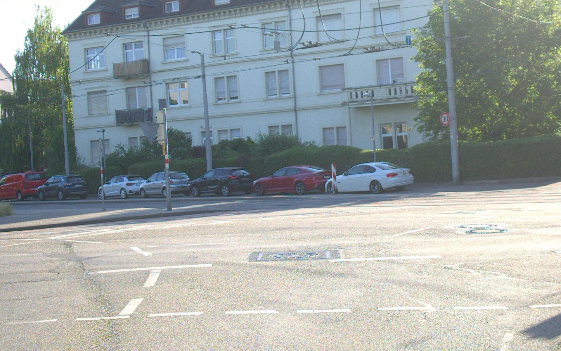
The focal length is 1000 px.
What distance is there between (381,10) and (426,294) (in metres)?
59.7

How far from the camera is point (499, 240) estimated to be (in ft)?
51.0

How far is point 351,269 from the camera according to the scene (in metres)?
12.4

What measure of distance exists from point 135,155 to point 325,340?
62035 millimetres

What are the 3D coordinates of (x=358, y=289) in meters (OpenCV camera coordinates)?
(0.87, 1.26, 10.85)

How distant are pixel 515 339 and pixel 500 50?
1620 inches

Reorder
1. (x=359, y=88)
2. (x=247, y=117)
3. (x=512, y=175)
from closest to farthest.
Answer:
(x=512, y=175) → (x=359, y=88) → (x=247, y=117)

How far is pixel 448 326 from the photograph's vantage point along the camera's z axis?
8.56 metres

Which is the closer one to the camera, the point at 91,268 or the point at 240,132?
the point at 91,268

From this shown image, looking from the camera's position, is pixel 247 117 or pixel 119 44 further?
pixel 119 44

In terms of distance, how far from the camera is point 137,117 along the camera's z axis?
257 feet

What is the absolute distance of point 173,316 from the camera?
9.32m

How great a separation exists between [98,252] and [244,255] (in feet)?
8.82

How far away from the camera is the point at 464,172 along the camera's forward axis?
44.9 m

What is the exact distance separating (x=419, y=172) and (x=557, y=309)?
35.7 m

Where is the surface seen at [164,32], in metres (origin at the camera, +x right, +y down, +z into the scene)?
(-8.87, -10.77, 77.68)

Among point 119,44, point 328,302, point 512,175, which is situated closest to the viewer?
point 328,302

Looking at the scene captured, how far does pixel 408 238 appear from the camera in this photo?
16255 millimetres

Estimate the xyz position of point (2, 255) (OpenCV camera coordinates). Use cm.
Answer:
(-455, 136, 1646)

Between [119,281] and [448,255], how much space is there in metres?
4.48

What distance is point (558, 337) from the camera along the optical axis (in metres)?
8.06

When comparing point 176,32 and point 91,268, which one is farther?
point 176,32

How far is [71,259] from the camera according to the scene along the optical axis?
15.1 metres
